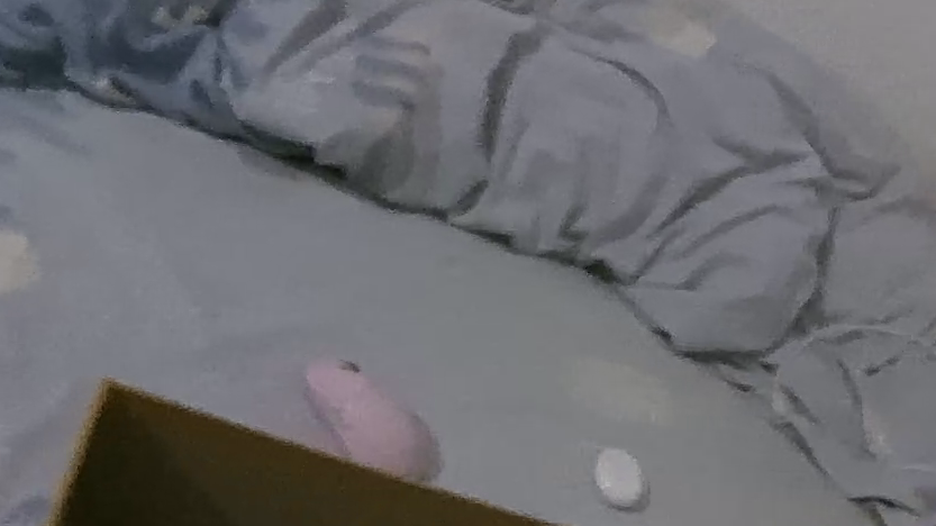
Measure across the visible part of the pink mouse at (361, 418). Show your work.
Actual size: about 11.7 cm
Edges: (306, 373), (433, 477)
Size in pixels = sqrt((433 - 306)^2 + (477 - 373)^2) = 164 px
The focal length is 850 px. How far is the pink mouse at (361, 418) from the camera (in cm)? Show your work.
Distance from the camera = focal length * actual size / size in pixels = 850 * 11.7 / 164 = 60.6 cm
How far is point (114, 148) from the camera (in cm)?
71.9
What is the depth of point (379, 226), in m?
0.849
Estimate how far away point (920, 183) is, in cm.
121.4
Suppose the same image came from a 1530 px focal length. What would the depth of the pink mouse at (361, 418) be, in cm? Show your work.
Distance from the camera = focal length * actual size / size in pixels = 1530 * 11.7 / 164 = 109.2 cm
